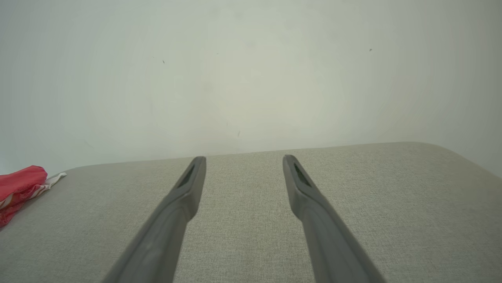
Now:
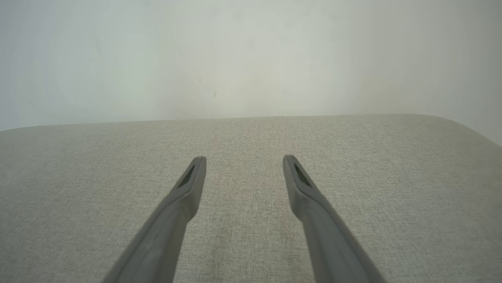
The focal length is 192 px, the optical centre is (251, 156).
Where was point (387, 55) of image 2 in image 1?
[376, 96]
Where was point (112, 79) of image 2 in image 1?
[160, 126]
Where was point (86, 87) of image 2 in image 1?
[140, 132]
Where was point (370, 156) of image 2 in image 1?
[359, 176]
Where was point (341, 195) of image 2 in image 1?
[336, 202]
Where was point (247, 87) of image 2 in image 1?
[265, 128]
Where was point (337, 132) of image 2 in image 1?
[336, 160]
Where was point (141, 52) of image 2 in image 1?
[184, 106]
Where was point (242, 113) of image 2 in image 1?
[261, 147]
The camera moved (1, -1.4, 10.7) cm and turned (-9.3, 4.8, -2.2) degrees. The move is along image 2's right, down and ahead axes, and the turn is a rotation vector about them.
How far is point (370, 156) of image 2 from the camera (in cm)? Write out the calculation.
Same point in image 1: (359, 176)
Lens distortion: small
Corrected for the turn = (359, 176) rotated by (9.3, -4.8, 2.2) degrees = (338, 148)
Parallax in x = 338 - 370 = -32 px
Pixels from centre = 338 - 251 = 87 px
Depth = (focal length × move right - pixels from centre × move ahead) / parallax = (192 × 1 - 87 × 10.7) / (-32) = (192 - 930.9) / (-32) = -738.9 / (-32) = 23.1 cm
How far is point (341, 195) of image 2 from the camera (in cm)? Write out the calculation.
Same point in image 1: (336, 202)
Lens distortion: small
Corrected for the turn = (336, 202) rotated by (9.3, -4.8, 2.2) degrees = (314, 172)
Parallax in x = 314 - 341 = -27 px
Pixels from centre = 314 - 251 = 63 px
Depth = (focal length × move right - pixels from centre × move ahead) / parallax = (192 × 1 - 63 × 10.7) / (-27) = (192 - 674.1) / (-27) = -482.1 / (-27) = 17.9 cm
